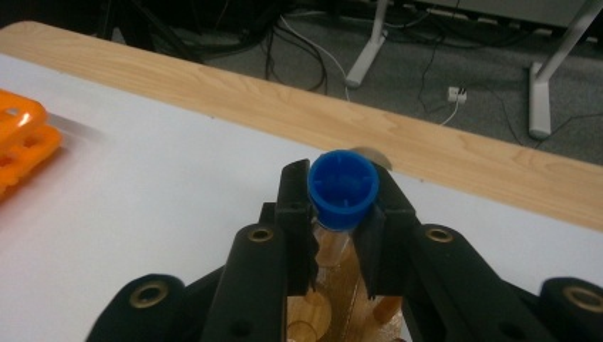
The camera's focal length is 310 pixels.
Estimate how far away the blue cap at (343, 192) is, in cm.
8.5
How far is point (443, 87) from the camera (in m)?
1.364
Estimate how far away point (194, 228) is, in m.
0.227
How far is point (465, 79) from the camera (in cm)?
140.4
